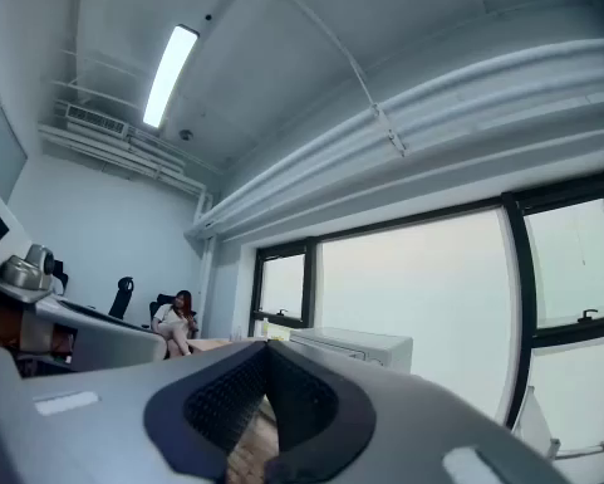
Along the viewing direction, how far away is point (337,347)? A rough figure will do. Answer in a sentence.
I'd say 0.6 metres.
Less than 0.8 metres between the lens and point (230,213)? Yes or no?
no
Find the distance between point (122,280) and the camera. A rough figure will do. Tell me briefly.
Maybe 1.3 metres.
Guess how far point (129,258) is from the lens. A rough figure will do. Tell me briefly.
Around 1.9 metres.
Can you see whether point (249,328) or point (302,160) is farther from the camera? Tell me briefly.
point (249,328)
